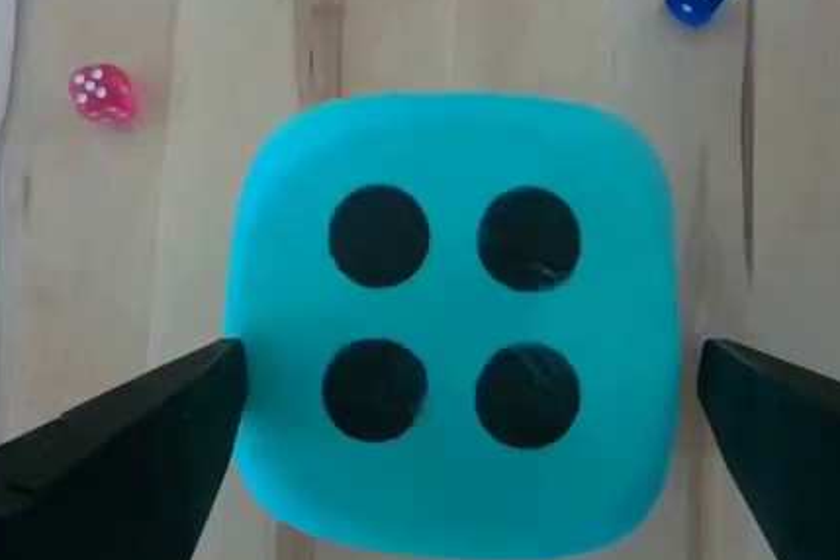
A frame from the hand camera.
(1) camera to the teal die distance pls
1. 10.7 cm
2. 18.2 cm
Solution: 1. 10.7 cm
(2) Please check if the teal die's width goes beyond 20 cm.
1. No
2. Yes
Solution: 1. No
